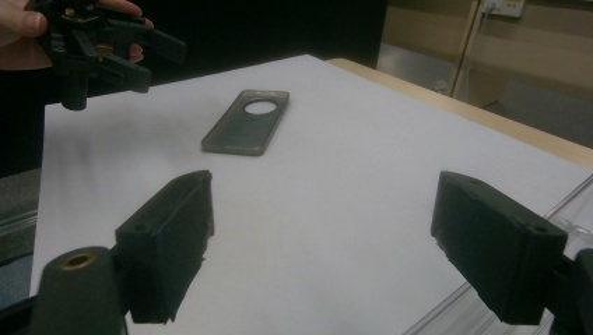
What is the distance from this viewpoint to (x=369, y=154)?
353mm

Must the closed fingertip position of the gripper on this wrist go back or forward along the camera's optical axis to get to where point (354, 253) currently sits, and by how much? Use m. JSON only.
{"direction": "forward", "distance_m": 0.126}

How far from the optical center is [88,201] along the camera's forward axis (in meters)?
0.29

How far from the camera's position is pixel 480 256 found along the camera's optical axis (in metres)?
0.08

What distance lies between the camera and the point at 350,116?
0.43 metres

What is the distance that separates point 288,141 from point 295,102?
117 millimetres

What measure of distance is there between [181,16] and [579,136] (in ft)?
6.88

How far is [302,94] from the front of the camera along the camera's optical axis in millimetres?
497

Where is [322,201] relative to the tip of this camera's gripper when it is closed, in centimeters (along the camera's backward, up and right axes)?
(-17.6, -2.5, 1.6)

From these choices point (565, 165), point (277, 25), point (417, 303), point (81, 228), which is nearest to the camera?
point (417, 303)

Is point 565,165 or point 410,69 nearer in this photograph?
point 565,165

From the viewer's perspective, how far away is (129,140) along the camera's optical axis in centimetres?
38.4

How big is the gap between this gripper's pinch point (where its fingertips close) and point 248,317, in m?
0.13

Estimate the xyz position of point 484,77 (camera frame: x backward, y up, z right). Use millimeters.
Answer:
(-1723, 518, 1074)

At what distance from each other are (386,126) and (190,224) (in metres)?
0.37

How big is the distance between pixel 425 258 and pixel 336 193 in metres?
0.10

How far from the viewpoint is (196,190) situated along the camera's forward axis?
0.08 m

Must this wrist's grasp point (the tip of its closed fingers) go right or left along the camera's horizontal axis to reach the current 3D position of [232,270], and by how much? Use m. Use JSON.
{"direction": "left", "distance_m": 0.056}

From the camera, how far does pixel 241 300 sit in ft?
0.68

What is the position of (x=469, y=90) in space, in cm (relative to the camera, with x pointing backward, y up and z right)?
(-169.9, 43.9, 97.1)

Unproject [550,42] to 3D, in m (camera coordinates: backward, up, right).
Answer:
(-1.289, 0.537, 1.083)

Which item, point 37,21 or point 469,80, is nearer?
point 37,21

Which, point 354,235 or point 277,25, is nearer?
point 354,235

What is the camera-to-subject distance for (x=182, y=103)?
471mm

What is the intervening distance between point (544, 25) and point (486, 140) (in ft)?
4.43

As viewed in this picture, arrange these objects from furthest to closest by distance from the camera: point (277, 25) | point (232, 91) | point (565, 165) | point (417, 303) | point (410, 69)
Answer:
point (410, 69) > point (277, 25) > point (232, 91) > point (565, 165) > point (417, 303)

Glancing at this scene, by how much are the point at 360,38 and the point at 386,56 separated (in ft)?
4.63
